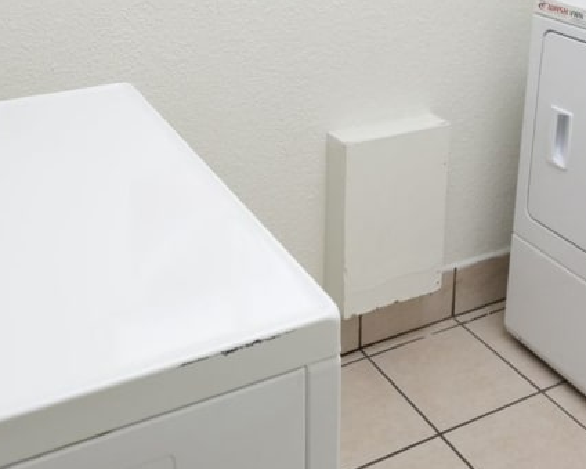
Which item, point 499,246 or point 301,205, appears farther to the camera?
point 499,246

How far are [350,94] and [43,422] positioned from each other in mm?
1381

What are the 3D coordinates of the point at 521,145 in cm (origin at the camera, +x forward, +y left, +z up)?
(204, -54, 21)

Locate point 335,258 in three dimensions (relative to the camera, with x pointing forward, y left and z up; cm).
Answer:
(206, -10, -5)

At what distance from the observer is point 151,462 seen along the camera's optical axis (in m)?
0.74

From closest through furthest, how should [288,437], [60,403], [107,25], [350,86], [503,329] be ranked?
[60,403] < [288,437] < [107,25] < [350,86] < [503,329]

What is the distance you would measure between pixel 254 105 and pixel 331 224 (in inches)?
14.5

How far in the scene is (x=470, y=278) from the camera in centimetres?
233

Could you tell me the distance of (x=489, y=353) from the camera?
2.20m

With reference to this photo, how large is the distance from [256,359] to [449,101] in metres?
1.46

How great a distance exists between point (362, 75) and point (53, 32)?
2.29ft

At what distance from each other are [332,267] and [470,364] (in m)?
0.43

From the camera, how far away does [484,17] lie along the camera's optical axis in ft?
6.67

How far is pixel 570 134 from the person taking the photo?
6.07 feet

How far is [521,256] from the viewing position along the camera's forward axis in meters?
2.10

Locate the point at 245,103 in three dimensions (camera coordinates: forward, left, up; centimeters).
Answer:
(182, 10, 28)

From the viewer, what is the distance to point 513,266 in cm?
214

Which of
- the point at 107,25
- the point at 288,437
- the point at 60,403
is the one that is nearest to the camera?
the point at 60,403

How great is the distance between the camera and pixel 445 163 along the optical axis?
6.78 feet

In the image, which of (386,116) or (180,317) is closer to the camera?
(180,317)

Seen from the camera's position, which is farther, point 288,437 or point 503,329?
point 503,329

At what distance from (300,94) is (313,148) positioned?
13cm

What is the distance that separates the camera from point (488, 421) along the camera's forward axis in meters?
1.97
